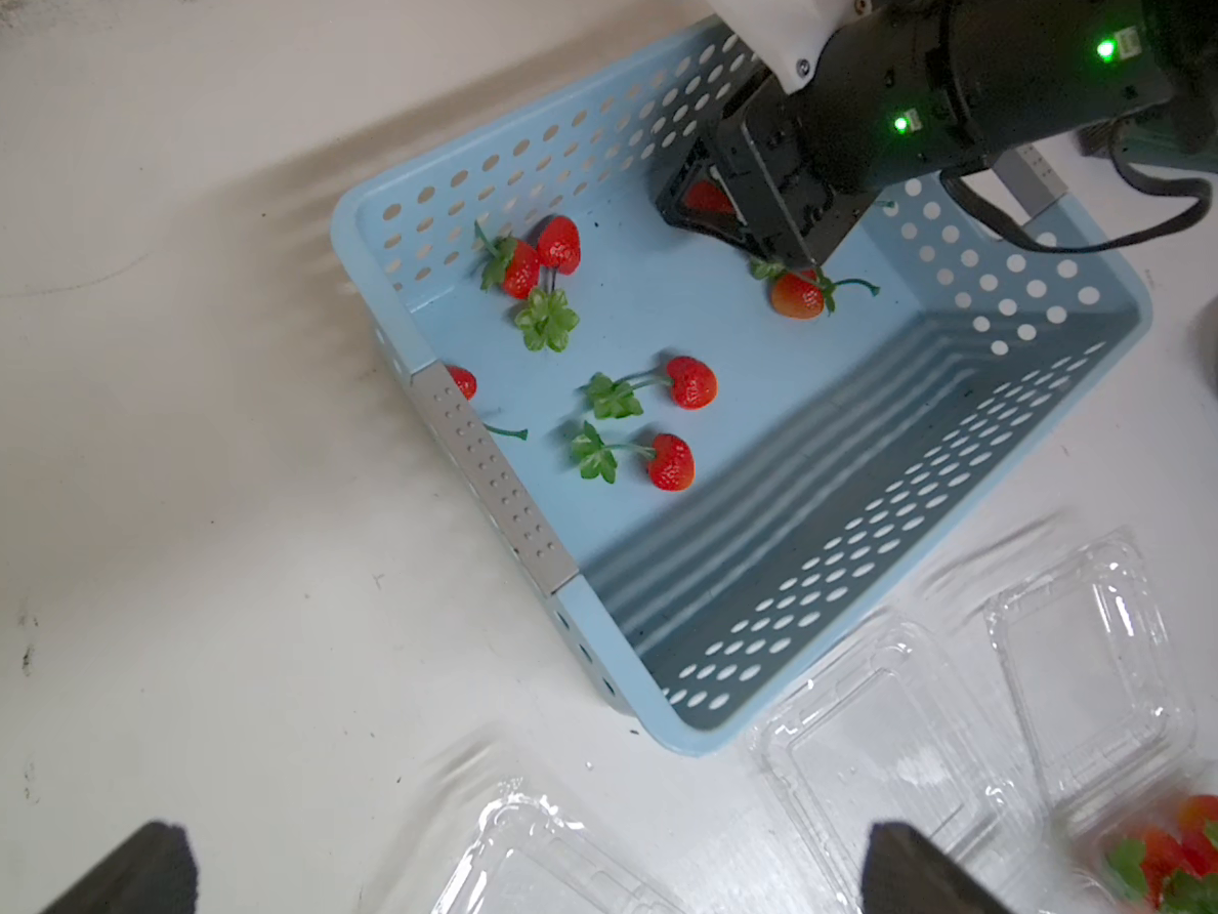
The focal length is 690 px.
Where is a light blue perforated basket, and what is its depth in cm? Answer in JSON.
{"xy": [876, 413], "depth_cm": 35.2}
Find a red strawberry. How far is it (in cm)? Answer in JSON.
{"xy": [691, 379], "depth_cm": 32.3}
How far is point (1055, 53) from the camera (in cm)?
21.2
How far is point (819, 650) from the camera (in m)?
0.223
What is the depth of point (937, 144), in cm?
25.1
